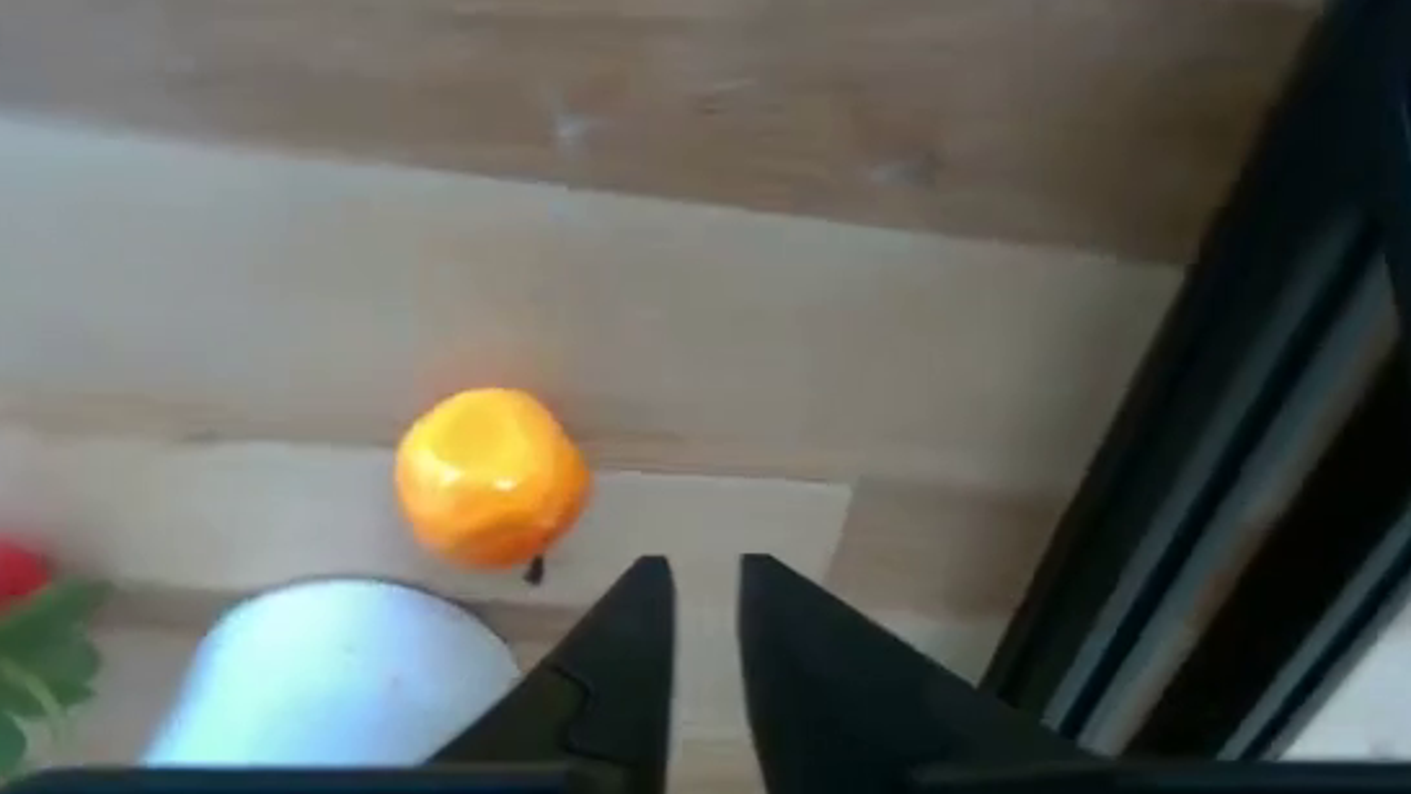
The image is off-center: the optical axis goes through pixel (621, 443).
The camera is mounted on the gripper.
Estimate the offset from the camera to the white cup in centimetres, expressed along x forward, y left, z up.
(15.0, 5.4, -4.3)
